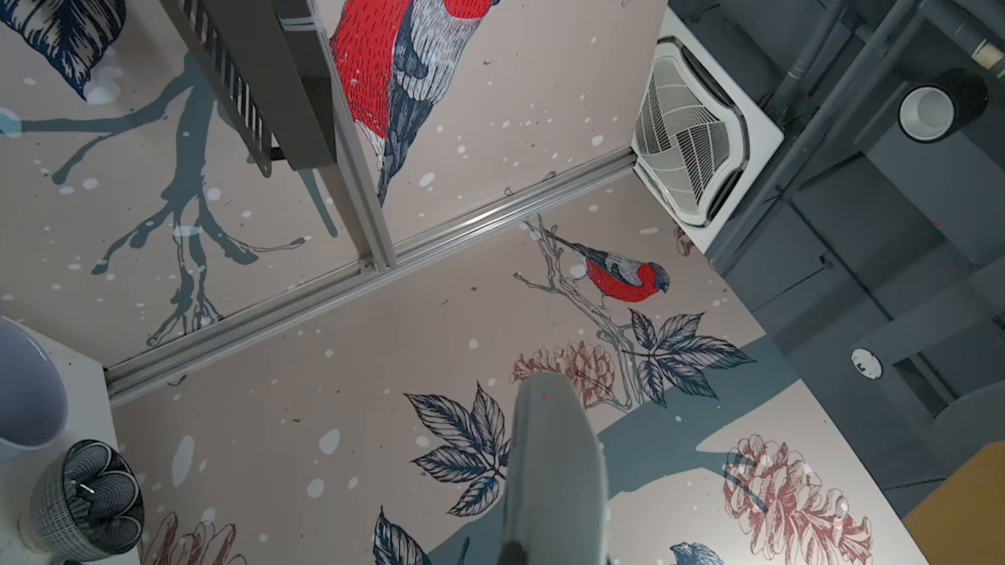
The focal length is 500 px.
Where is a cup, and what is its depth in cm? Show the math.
Location: (105, 491)
Endpoints: (34, 487), (143, 515)
Size in the image = √((143 − 34)² + (515 − 487)²) = 113 px
True size ≈ 10.9 cm
Depth = focal length × true size ÷ size in the image = 500 × 10.9 ÷ 113 = 48.2 cm
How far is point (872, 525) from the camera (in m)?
0.738
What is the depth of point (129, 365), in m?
0.737
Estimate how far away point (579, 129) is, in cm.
89.7
